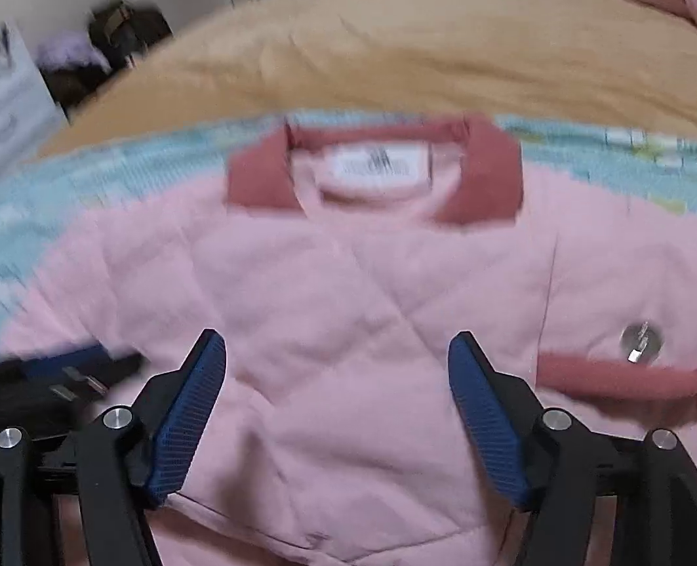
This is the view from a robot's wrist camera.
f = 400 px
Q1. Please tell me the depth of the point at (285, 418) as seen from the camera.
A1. 14.4 cm

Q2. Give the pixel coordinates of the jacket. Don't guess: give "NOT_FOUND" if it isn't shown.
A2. (374, 305)

